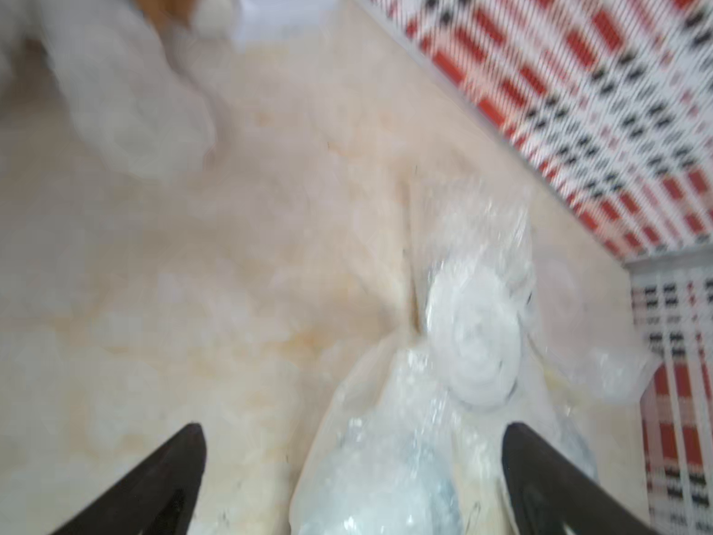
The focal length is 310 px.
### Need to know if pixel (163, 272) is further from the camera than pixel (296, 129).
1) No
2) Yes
1) No

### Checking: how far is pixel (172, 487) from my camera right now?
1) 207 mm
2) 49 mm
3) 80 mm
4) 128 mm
3) 80 mm

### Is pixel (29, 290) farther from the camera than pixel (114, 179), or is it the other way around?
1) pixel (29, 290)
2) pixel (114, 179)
2) pixel (114, 179)

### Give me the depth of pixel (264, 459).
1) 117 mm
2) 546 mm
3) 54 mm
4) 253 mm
4) 253 mm

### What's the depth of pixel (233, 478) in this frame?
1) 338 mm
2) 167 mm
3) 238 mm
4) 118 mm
3) 238 mm

